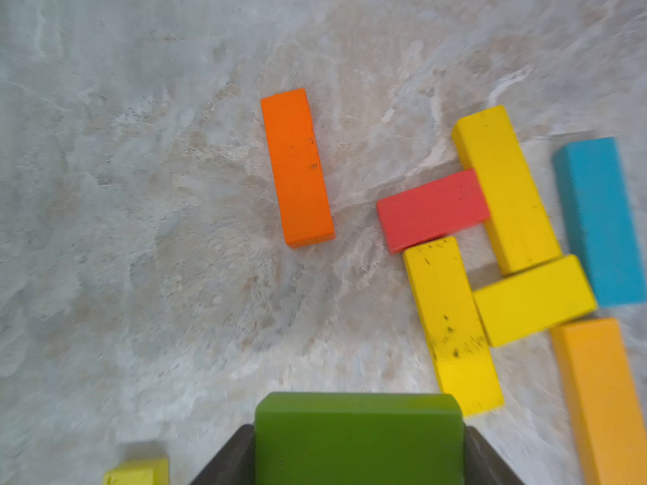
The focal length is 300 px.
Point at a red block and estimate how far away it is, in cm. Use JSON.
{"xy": [432, 209], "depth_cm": 16.4}
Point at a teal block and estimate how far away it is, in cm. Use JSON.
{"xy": [600, 222], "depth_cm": 16.2}
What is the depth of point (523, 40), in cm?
18.5
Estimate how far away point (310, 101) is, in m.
0.187
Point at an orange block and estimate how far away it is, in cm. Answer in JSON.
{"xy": [298, 167], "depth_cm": 17.3}
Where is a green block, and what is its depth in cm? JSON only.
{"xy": [358, 454], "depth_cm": 8.0}
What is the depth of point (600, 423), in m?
0.150
